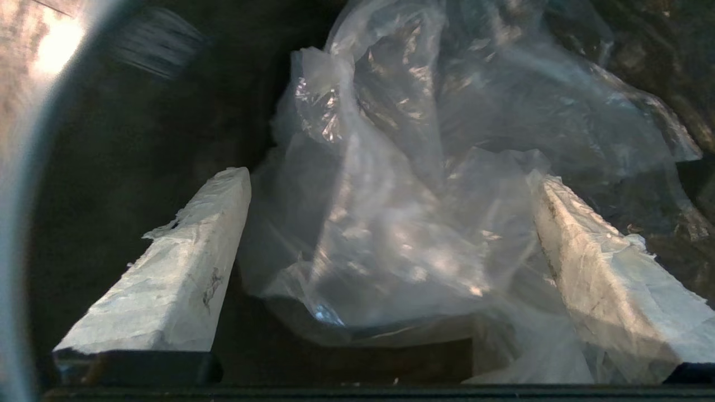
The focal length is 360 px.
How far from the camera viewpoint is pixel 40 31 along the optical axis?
361mm

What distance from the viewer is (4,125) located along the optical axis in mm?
378

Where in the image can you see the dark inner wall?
[139,139]

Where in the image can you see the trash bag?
(390,224)
